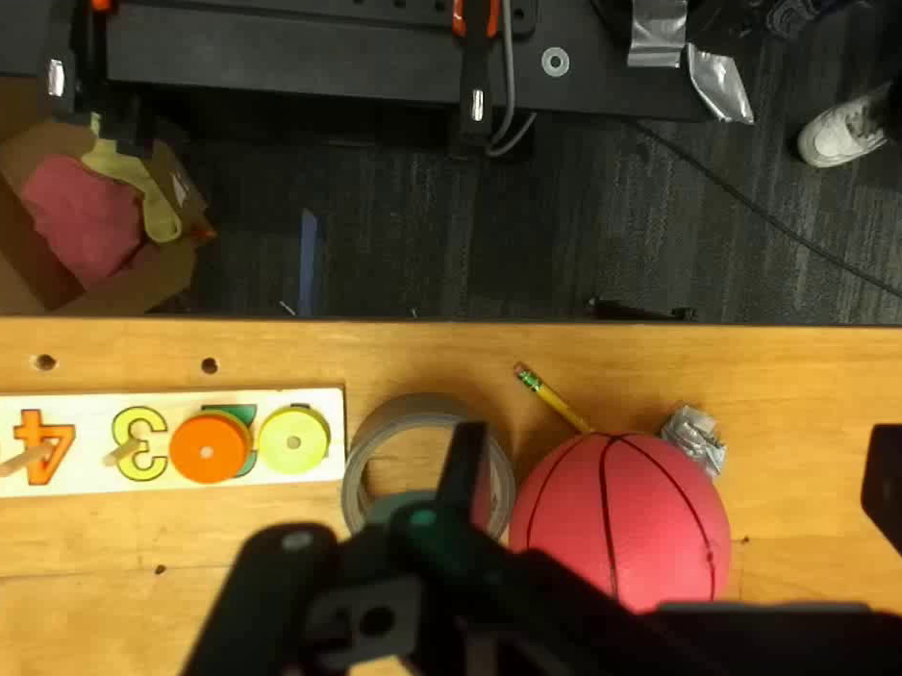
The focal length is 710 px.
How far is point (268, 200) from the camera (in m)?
1.198
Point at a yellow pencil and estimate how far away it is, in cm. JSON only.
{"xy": [529, 378], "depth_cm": 41.9}
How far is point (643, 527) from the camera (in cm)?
33.2
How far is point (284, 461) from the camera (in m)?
0.384
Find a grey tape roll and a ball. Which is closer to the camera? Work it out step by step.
Grey tape roll: at (413, 412), depth ≈ 37.6 cm
Ball: at (618, 511), depth ≈ 33.5 cm
Comparison: 33.5 < 37.6
Closer to the camera: ball
